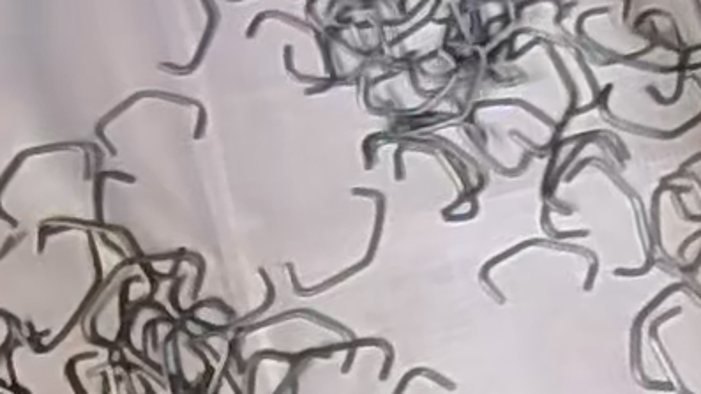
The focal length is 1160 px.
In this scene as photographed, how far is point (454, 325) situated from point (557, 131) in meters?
0.070

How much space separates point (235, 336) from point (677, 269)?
13.7 centimetres

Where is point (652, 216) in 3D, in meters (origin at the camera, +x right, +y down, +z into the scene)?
(0.093, 0.005, 0.376)

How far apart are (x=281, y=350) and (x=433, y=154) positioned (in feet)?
0.252

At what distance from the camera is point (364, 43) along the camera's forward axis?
0.372 m

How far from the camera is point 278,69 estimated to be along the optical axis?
0.368 meters

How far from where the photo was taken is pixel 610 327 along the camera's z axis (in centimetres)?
36.8

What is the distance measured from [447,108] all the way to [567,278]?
0.063 meters

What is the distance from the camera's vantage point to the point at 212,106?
36.4 centimetres

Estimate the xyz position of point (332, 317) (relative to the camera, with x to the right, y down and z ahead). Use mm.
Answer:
(-6, 36, 358)

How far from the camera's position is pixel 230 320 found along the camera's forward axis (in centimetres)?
35.3

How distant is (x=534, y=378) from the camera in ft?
1.190

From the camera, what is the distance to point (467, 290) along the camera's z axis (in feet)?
1.194

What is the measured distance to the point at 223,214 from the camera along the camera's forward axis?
0.359 metres

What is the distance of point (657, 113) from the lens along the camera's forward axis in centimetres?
38.2

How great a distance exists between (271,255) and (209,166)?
3.4cm

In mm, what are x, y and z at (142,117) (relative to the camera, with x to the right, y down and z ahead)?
(-65, -25, 360)

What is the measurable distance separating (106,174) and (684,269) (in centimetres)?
18.0
